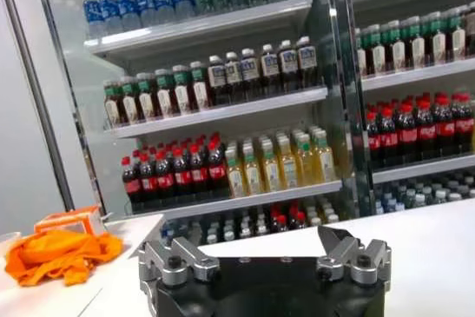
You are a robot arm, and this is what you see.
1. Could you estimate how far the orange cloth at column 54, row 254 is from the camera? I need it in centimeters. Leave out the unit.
64.8
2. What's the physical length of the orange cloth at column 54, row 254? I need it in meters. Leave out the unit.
0.230
